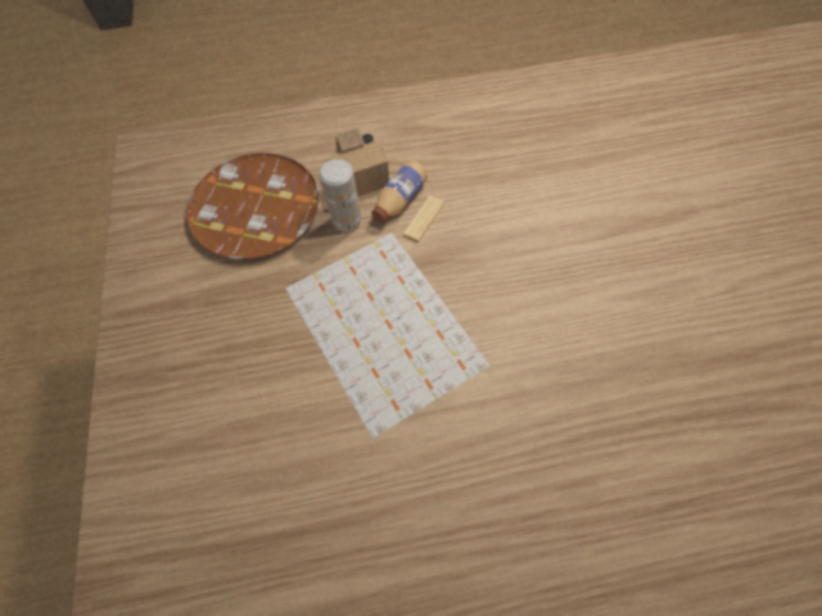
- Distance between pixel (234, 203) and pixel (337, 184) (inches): 10.2 inches
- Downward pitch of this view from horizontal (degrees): 64°
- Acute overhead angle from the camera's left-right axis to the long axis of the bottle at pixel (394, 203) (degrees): 56°
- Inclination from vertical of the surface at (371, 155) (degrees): 90°
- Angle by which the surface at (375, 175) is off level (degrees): 90°
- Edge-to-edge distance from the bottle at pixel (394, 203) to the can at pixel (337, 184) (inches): 0.8 inches
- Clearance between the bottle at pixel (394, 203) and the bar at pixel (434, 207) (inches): 0.8 inches
